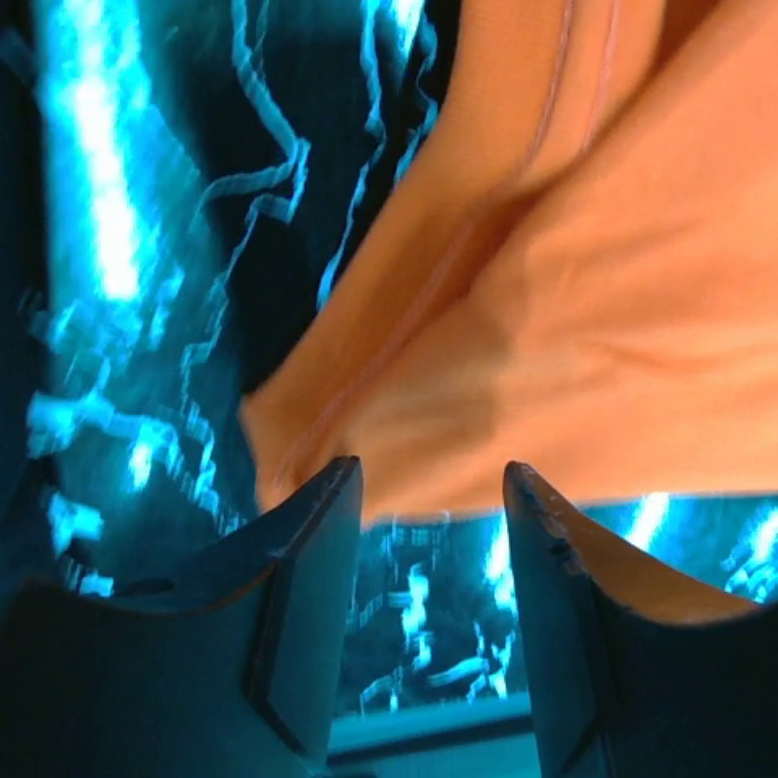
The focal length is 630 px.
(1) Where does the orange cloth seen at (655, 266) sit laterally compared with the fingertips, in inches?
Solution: Maybe 1.8 inches right.
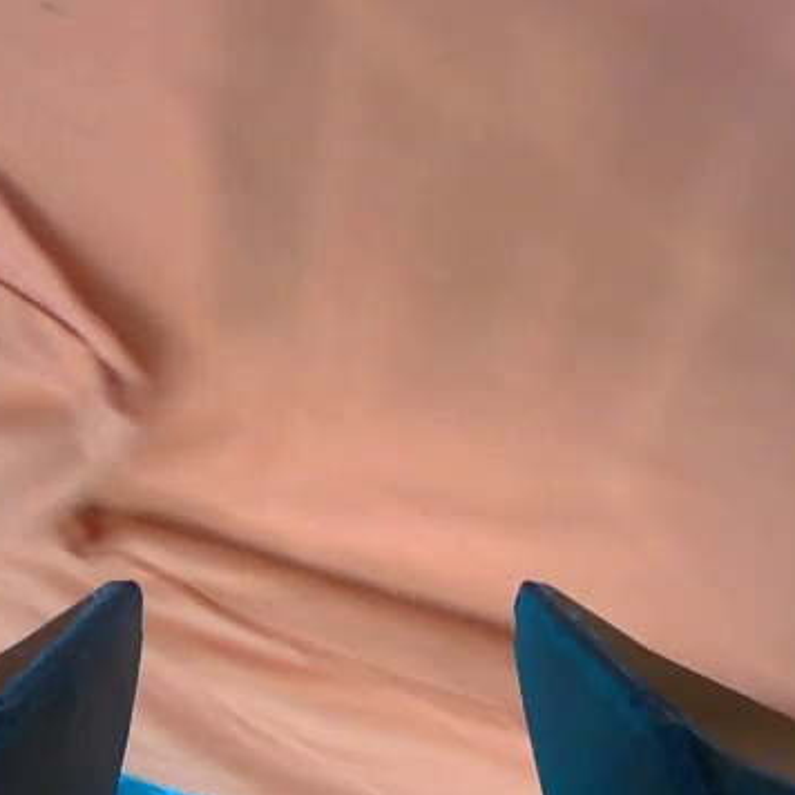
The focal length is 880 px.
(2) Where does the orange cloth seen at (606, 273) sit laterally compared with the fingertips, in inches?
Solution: Maybe 2.2 inches right.
